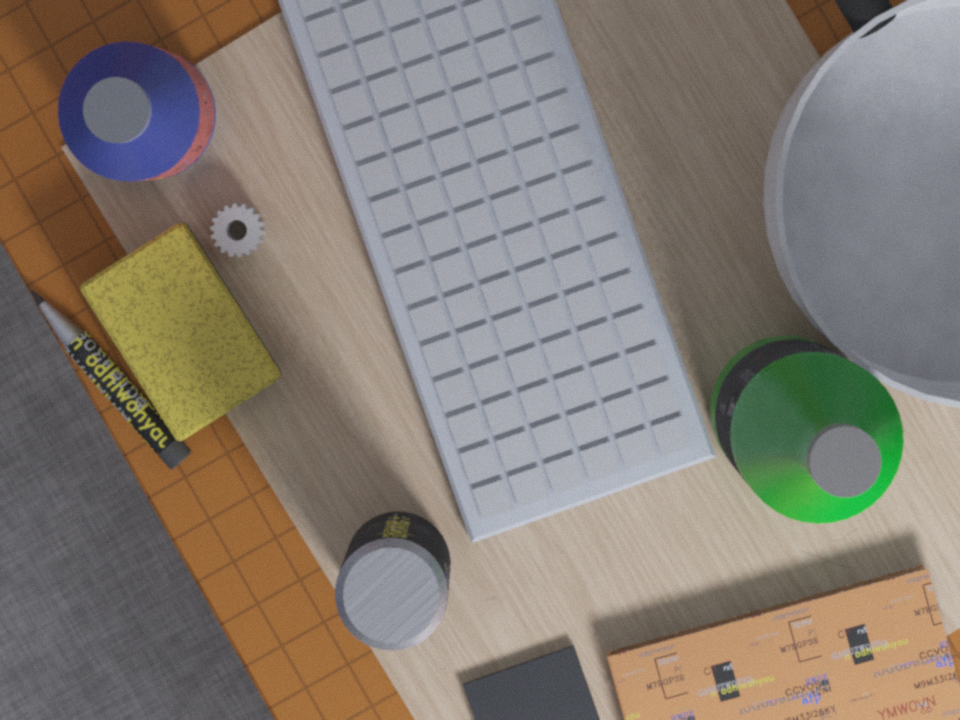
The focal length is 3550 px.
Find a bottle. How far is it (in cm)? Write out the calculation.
Pixel: (136, 112)
Edge pixels: (137, 42), (137, 180)
Size in pixels = 180 - 42 = 138 px
Actual size: about 6.4 cm
Depth = focal length * actual size / size in pixels = 3550 * 6.4 / 138 = 164.6 cm
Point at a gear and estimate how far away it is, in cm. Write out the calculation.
Pixel: (228, 239)
Edge pixels: (235, 203), (240, 256)
Size in pixels = sqrt((240 - 235)^2 + (256 - 203)^2) = 53 px
Actual size: about 2.6 cm
Depth = focal length * actual size / size in pixels = 3550 * 2.6 / 53 = 174.2 cm
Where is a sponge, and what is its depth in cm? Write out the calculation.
Pixel: (181, 331)
Edge pixels: (131, 252), (230, 409)
Size in pixels = sqrt((230 - 131)^2 + (409 - 252)^2) = 186 px
Actual size: about 9.2 cm
Depth = focal length * actual size / size in pixels = 3550 * 9.2 / 186 = 175.6 cm
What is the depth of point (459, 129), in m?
1.76
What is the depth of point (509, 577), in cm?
179.2
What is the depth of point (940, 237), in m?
1.78
